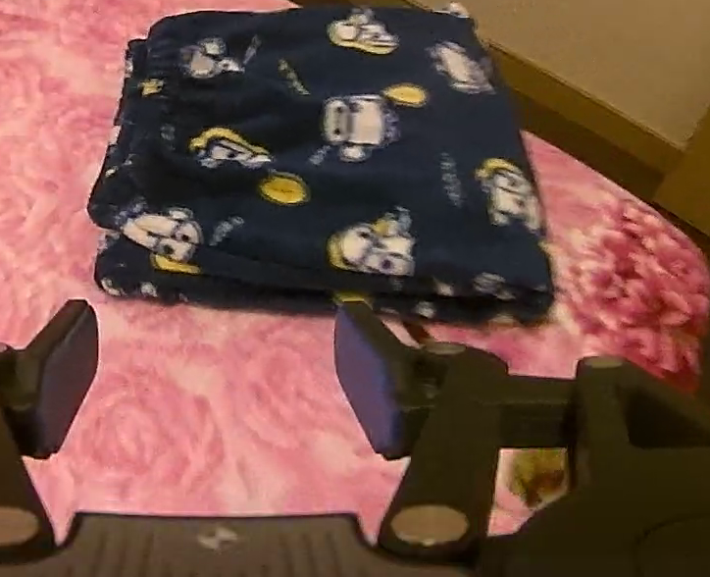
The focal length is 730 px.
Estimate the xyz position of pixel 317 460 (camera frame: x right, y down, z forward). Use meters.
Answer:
(-0.020, 0.105, 0.439)

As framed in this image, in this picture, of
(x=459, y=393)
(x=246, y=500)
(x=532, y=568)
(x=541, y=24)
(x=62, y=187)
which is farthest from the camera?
(x=541, y=24)

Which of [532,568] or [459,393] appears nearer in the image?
[532,568]

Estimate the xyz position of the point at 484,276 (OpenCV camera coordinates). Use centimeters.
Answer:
(8.7, -0.6, 49.0)

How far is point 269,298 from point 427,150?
15.6cm

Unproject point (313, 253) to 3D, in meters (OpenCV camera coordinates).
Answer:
(-0.027, -0.023, 0.475)

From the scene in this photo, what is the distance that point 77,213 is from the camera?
50.0 cm

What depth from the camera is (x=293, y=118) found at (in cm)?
52.2

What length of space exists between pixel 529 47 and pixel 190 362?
1.28m

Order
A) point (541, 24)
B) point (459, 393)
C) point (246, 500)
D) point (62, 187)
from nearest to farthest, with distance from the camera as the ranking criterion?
point (459, 393)
point (246, 500)
point (62, 187)
point (541, 24)

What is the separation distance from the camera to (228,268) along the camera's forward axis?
1.545ft

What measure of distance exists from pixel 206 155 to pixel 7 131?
0.576ft

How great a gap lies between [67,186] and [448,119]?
11.52 inches

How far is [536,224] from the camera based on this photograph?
523 mm

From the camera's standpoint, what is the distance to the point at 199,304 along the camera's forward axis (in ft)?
1.58

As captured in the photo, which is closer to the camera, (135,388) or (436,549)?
(436,549)

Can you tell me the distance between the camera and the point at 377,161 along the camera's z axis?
20.21 inches

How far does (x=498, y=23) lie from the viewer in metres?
1.50

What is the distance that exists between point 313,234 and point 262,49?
0.18 meters

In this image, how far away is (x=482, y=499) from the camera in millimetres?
73

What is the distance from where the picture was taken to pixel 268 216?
0.48 m

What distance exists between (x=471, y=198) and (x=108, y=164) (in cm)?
26.1

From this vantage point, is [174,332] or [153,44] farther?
[153,44]
